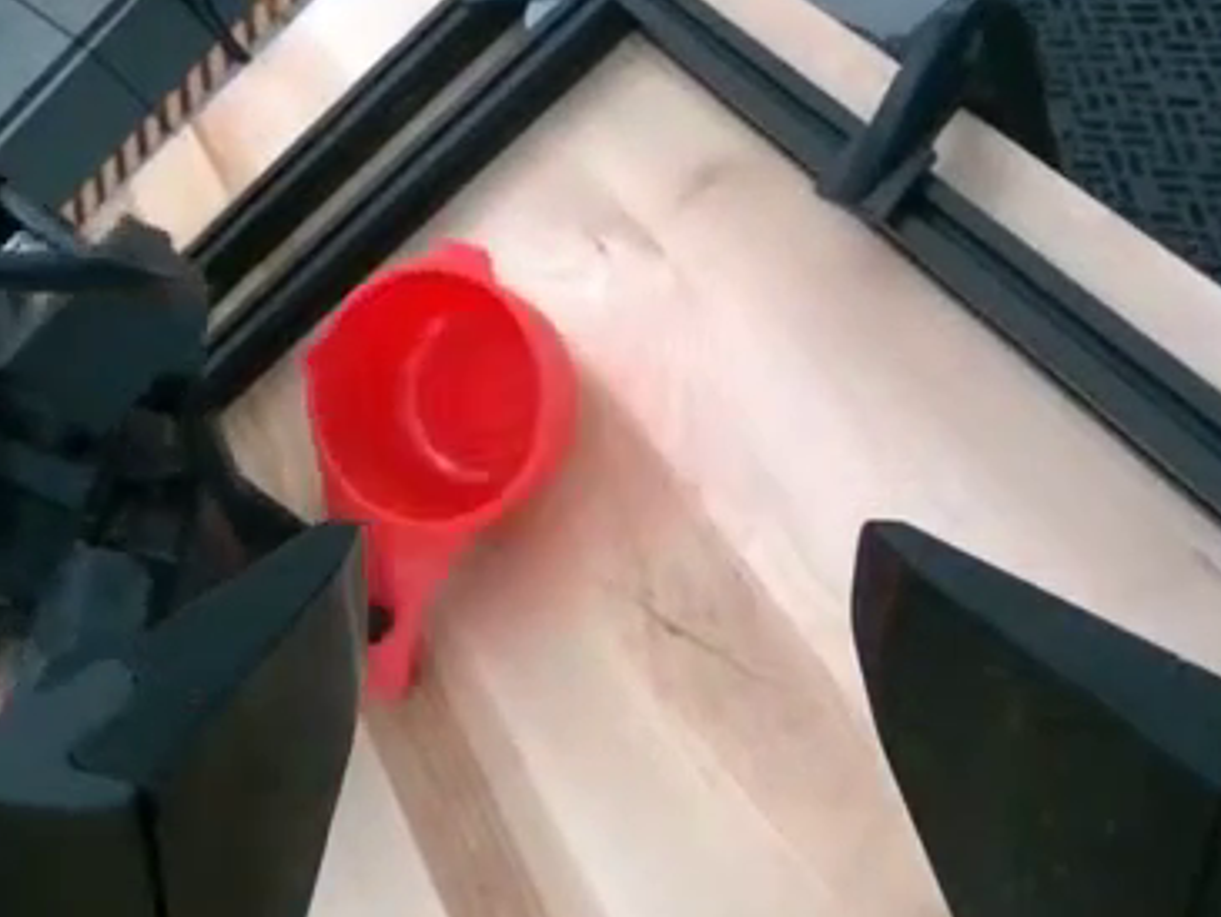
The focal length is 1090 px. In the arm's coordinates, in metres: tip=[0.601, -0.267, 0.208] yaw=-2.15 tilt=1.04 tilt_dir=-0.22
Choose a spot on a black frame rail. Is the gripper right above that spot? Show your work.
Black frame rail: pixel (774, 78)
Going straight down, the gripper lands at: (981, 861)
Error right in the picture ≈ -0.005 m
Error up in the picture ≈ 0.237 m
Picture right, in the arm's axes = (cos(yaw), sin(yaw)) = (cos(-2.15), sin(-2.15)) = (-0.547, -0.837)
Picture up, in the arm's axes = (-sin(yaw), cos(yaw)) = (0.837, -0.547)
Move = error right × picture right + error up × picture up = -0.005 × (-0.547, -0.837) + 0.237 × (0.837, -0.547) = (0.201, -0.125) m
Target = tip + move = (0.601, -0.267) + (0.201, -0.125) = (0.802, -0.392) m
Distance to move = √(0.201² + (-0.125)²) = 0.237 m
Lined up (within 0.02 m)? 0.237 ≥ 0.02, so no
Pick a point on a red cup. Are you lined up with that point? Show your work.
Red cup: pixel (429, 396)
Going straight down, the gripper lands at: (981, 861)
Error right in the picture ≈ -0.135 m
Error up in the picture ≈ 0.151 m
Picture right, in the arm's axes = (cos(yaw), sin(yaw)) = (cos(-2.15), sin(-2.15)) = (-0.547, -0.837)
Picture up, in the arm's axes = (-sin(yaw), cos(yaw)) = (0.837, -0.547)
Move = error right × picture right + error up × picture up = -0.135 × (-0.547, -0.837) + 0.151 × (0.837, -0.547) = (0.200, 0.030) m
Target = tip + move = (0.601, -0.267) + (0.200, 0.030) = (0.801, -0.237) m
Distance to move = √(0.200² + 0.030²) = 0.202 m
Lined up (within 0.02 m)? 0.202 ≥ 0.02, so no
